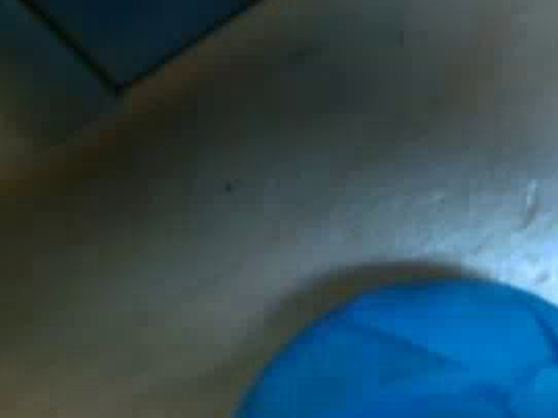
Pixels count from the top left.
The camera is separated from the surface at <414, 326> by 5.0 inches.
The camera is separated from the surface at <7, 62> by 4.4 inches.
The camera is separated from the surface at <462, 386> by 4.7 inches.
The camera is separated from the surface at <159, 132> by 5.9 inches.
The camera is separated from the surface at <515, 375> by 4.8 inches.
